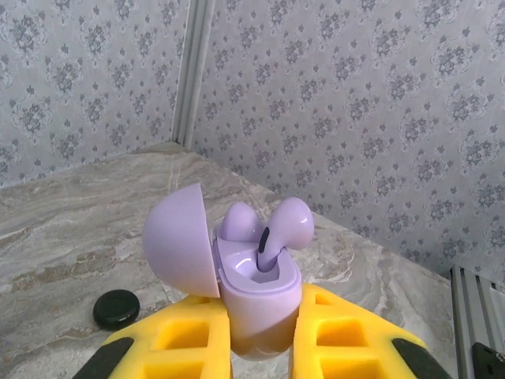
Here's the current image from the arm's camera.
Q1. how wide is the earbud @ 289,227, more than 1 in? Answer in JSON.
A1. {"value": false}

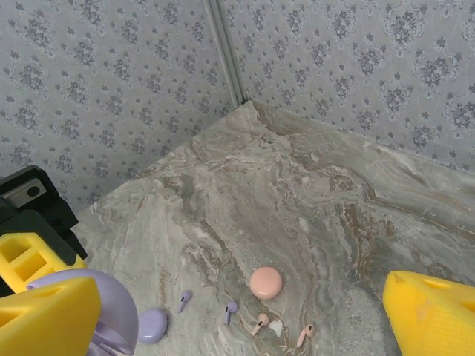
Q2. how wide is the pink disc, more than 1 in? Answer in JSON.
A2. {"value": true}

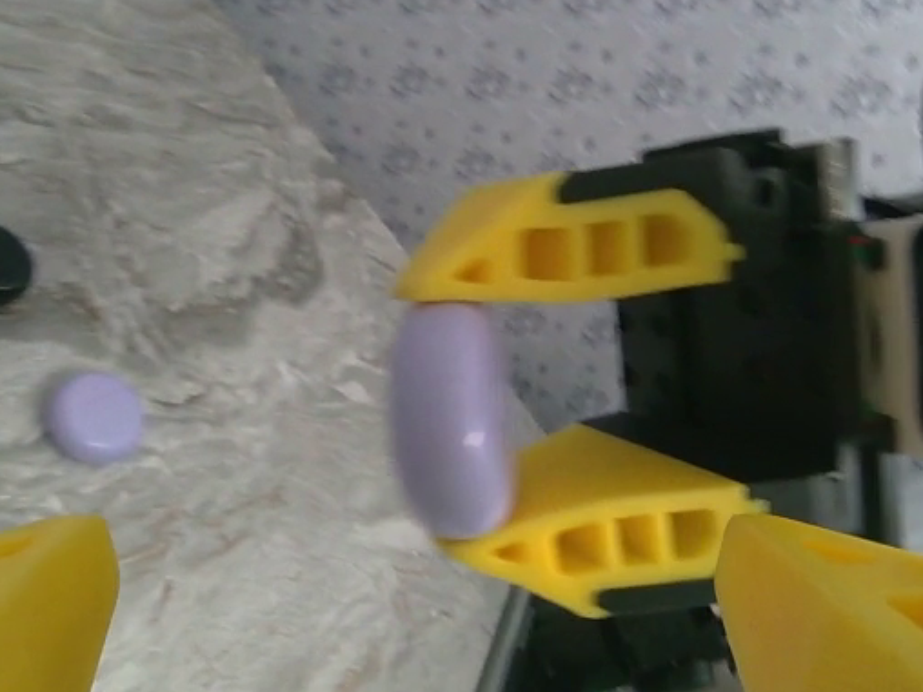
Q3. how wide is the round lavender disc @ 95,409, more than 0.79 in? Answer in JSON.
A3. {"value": true}

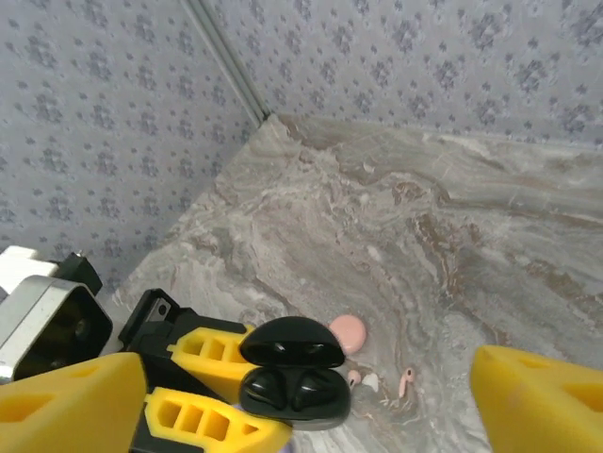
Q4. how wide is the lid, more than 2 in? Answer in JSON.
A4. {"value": false}

